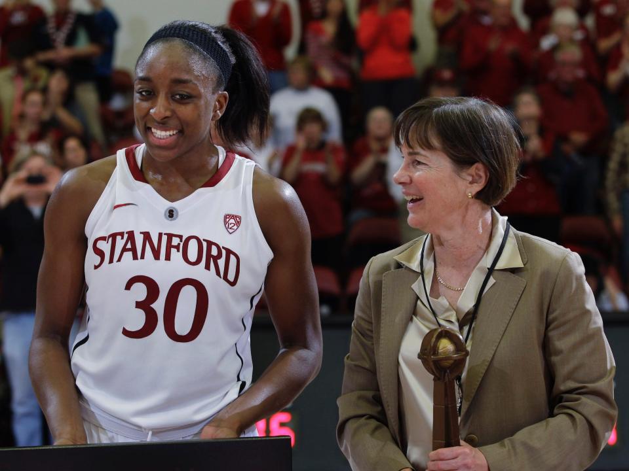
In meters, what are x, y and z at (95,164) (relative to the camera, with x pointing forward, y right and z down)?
(4.84, -0.59, -0.19)

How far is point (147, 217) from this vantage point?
4.64 m

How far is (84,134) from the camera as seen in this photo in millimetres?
15194

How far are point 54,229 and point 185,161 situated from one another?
399mm

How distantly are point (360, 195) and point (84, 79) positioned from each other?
3684mm

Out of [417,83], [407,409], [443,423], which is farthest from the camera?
[417,83]

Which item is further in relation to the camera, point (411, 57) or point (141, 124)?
point (411, 57)

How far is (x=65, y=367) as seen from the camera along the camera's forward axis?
468 cm

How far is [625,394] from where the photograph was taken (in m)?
9.86

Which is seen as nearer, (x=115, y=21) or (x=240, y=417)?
(x=240, y=417)

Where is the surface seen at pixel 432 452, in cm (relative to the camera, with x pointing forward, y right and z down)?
(376, 25, 46)

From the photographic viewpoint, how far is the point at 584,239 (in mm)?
13700

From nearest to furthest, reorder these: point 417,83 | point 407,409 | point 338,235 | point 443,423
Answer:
point 443,423 → point 407,409 → point 338,235 → point 417,83

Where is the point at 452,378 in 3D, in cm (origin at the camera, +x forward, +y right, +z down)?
(362, 28, 29)

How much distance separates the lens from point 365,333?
460cm

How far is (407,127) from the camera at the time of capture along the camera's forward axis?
4.31 meters

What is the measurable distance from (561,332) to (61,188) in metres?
1.39

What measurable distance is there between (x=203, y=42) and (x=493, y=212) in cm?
87

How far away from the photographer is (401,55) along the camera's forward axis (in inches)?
615

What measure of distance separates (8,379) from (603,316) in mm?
3764

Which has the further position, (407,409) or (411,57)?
(411,57)

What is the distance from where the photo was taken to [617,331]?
33.1 feet

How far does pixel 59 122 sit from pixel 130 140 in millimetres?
669
